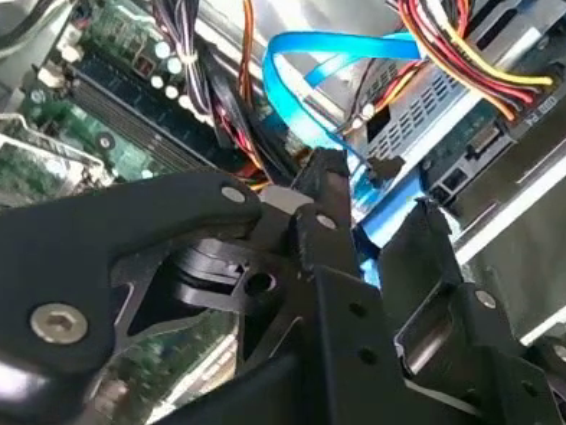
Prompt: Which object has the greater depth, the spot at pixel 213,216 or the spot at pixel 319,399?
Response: The spot at pixel 213,216.

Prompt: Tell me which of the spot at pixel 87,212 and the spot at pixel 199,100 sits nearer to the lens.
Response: The spot at pixel 87,212.

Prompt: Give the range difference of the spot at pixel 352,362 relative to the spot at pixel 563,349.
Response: Roughly -1.5in.

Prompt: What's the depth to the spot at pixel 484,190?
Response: Roughly 7.7in.

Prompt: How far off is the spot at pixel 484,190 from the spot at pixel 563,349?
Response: Roughly 3.6in.

